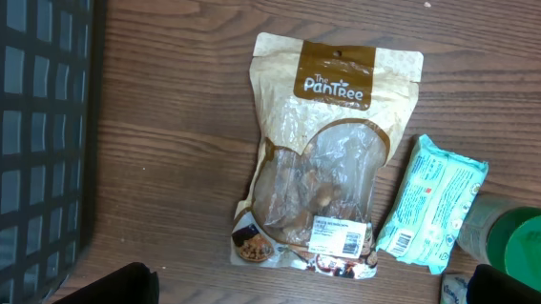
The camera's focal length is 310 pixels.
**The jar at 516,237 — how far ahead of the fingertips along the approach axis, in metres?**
0.125 metres

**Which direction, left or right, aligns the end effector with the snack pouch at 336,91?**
Right

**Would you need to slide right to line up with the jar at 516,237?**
Yes

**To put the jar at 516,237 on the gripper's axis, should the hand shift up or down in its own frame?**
Down

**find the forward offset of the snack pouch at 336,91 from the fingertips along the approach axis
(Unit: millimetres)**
210 millimetres

